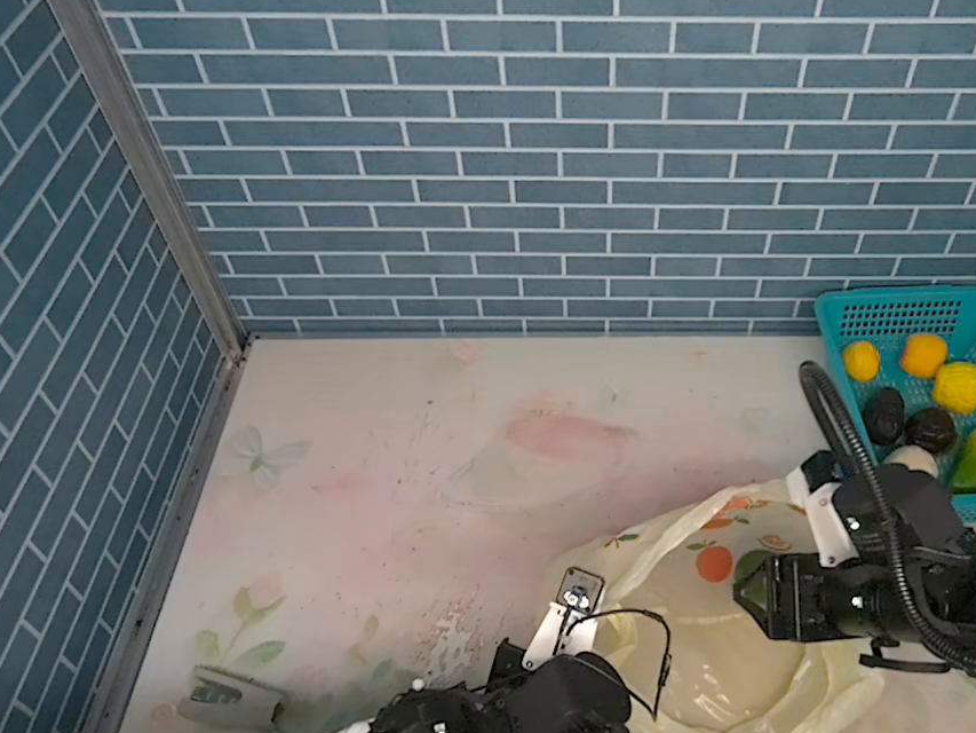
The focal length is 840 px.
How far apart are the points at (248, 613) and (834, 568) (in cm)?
67.2
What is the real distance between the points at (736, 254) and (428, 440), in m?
0.491
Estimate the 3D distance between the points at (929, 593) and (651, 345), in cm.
75.0
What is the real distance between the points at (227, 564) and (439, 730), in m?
0.565
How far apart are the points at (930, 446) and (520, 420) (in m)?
0.534
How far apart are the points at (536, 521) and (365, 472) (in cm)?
23.4
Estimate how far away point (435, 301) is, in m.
1.232
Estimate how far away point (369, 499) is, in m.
1.068
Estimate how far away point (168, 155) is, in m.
1.043
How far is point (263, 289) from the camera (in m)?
1.215
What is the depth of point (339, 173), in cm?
106.9
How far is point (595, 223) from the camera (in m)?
1.126
